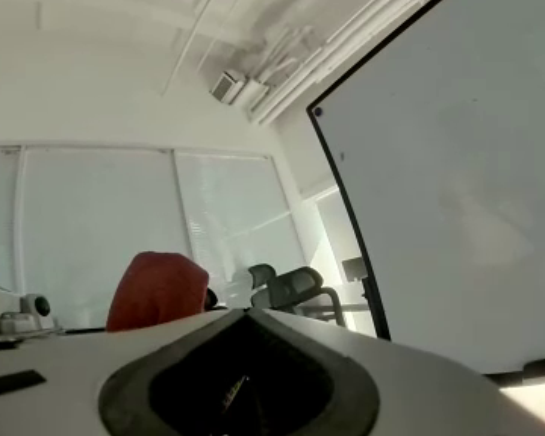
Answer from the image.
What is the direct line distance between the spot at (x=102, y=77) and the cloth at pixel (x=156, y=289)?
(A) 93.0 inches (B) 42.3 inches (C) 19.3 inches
A
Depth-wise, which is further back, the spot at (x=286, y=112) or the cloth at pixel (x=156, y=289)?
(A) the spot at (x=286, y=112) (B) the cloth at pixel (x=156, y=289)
A
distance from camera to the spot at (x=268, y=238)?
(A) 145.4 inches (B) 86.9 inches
B
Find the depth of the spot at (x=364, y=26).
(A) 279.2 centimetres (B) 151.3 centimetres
B
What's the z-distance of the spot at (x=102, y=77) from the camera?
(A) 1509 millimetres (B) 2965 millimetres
A
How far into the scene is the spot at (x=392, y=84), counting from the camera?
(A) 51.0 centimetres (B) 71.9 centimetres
A
